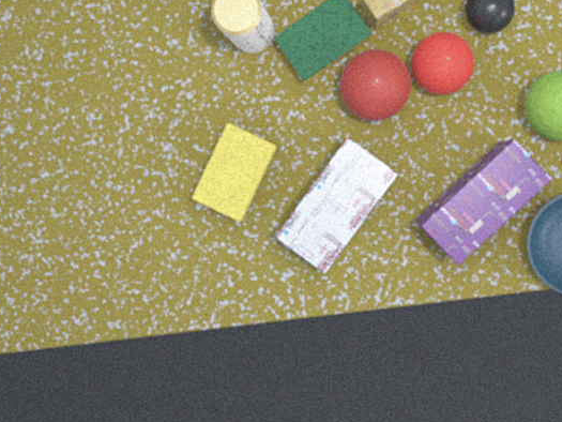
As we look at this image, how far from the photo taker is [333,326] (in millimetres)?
1787

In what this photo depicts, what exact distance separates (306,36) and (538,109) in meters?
0.28

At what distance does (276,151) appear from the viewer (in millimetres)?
891

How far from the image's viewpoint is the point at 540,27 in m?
0.86

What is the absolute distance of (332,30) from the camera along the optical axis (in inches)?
33.20

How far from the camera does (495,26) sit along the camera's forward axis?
0.82m

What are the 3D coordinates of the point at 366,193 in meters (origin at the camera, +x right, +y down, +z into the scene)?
(0.096, -0.020, 0.822)

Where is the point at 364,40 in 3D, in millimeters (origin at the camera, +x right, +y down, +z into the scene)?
(97, -199, 848)

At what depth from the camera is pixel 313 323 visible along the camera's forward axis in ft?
5.88

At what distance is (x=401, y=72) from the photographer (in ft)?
2.67

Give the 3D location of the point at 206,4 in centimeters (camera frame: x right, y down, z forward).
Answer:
(-9.1, -25.1, 89.2)

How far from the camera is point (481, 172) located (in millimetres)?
797

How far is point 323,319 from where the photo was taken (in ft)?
5.87
